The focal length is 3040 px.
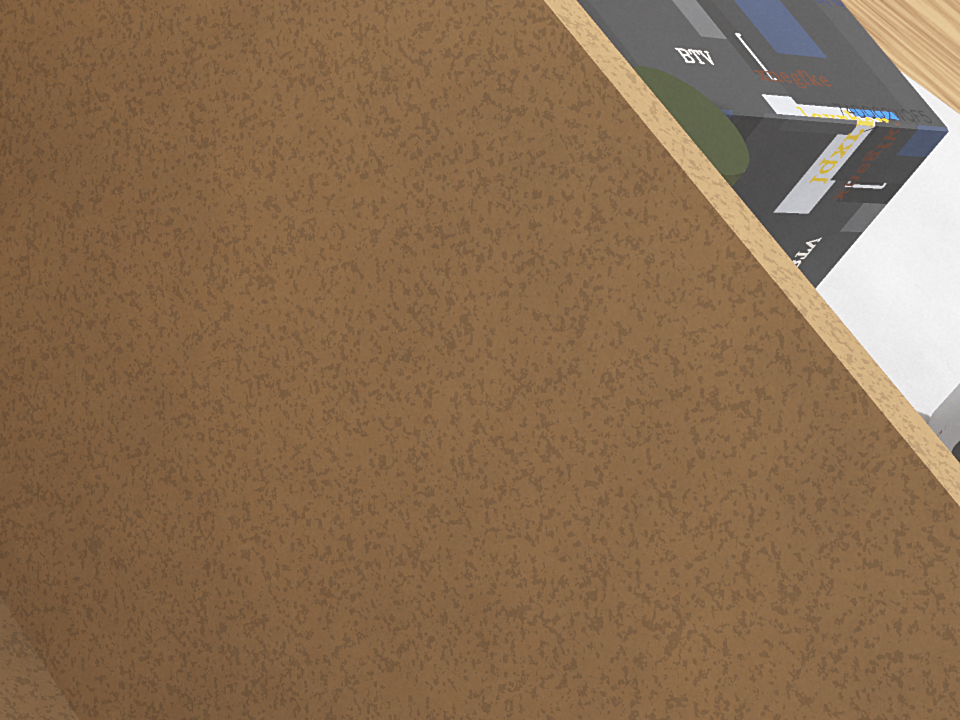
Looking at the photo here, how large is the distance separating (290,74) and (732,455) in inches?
4.28

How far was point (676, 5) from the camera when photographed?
2.555 ft

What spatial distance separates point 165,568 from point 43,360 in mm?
48

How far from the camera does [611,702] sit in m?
0.475

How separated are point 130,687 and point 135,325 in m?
0.065

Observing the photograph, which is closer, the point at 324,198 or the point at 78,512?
the point at 324,198

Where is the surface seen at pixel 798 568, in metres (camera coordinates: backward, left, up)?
(-0.451, -0.047, -0.031)

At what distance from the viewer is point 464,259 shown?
0.490m

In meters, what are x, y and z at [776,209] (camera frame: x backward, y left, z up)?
(-0.804, -0.079, 0.040)

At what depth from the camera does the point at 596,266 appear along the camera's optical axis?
1.551ft

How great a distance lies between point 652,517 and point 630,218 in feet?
0.152

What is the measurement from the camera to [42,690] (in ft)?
1.821

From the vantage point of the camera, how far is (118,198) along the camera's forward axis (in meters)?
0.541

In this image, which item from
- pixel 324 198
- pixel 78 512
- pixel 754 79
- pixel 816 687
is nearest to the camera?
pixel 816 687

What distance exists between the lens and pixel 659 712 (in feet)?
1.540

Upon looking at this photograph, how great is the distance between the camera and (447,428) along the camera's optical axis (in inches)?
19.45

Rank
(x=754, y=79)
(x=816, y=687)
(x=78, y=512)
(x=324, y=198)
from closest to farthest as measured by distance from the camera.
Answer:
(x=816, y=687), (x=324, y=198), (x=78, y=512), (x=754, y=79)

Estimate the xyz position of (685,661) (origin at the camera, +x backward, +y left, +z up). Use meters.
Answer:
(-0.466, -0.032, -0.046)

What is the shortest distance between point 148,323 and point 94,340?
0.014 m

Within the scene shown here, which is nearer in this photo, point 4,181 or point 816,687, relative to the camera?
point 816,687

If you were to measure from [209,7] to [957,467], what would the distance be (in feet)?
0.530

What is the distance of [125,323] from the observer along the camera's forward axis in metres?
0.541
